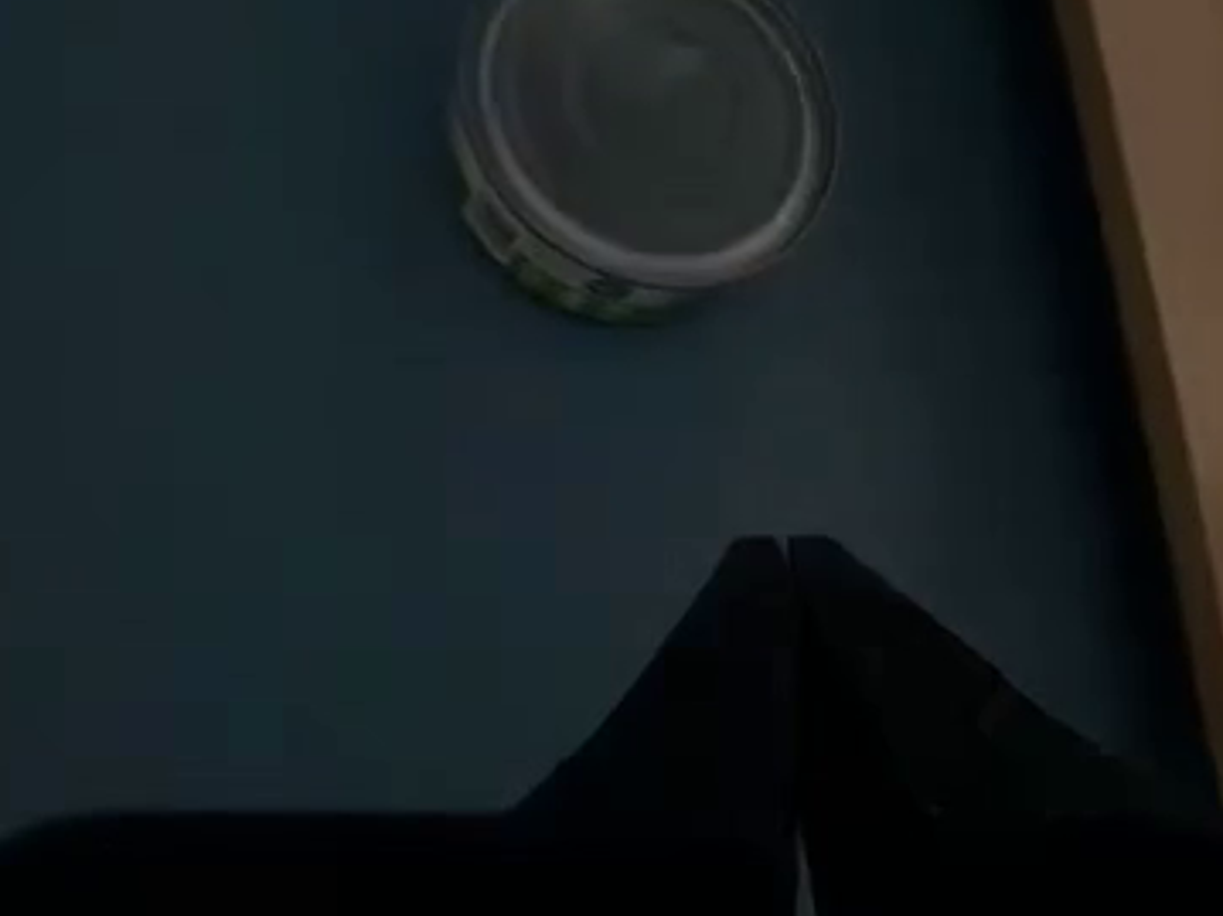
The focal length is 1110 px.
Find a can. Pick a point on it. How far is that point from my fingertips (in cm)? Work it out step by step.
Where the fingertips would meet: pixel (777, 583), depth ≈ 10.9 cm
Can: pixel (645, 131), depth ≈ 23.8 cm
Ahead = object depth − fingertip depth = 23.8 − 10.9 = 12.9 cm
Right of the fingertips ≈ -1.6 cm
Down from the fingertips ≈ -7.5 cm
Distance = √(ahead² + right² + down²) = √(12.9² + (-1.6)² + (-7.5)²) = 15.0 cm
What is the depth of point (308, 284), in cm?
23.7
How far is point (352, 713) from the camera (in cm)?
22.0
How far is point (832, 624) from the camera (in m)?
0.083
